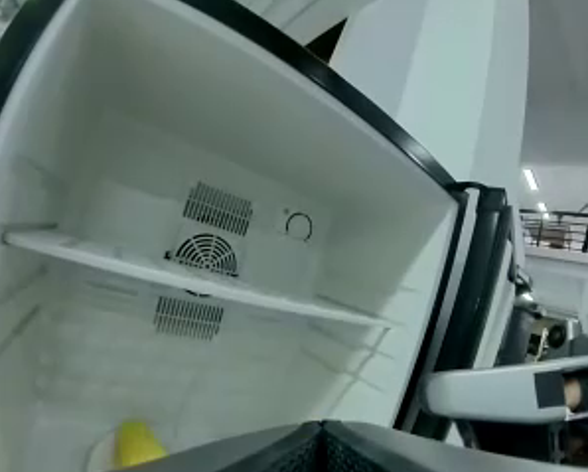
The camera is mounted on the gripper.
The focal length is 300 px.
**Question:** Please compare the point at (81,344) and the point at (324,354) and say which is nearer to the camera. Format: JSON
**Answer:** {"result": "point at (81,344)"}

**Question:** I'm checking: the point at (216,399) further than 70 centimetres from the camera? Format: JSON
**Answer:** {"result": false}

**Question:** What's the camera's distance to the point at (356,234)? (in centimetres) Format: JSON
**Answer:** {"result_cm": 42.1}

**Question:** Which of the two, the point at (492,253) or the point at (141,328), is further from the camera? Format: JSON
**Answer:** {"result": "point at (141,328)"}

**Question:** dist the point at (81,344) to the point at (356,234)? (in centimetres) Format: JSON
**Answer:** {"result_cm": 38.1}

**Question:** What is the true 3D distance from the point at (141,328) to the point at (216,399)? (in centimetres) Format: JSON
**Answer:** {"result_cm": 15.2}

**Question:** How much is the distance from the point at (324,354) to the point at (492,253)? (in centimetres) Format: JSON
**Answer:** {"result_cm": 25.0}

**Question:** camera to the point at (269,301) distance pls
(in centimetres) Format: JSON
**Answer:** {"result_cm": 23.5}

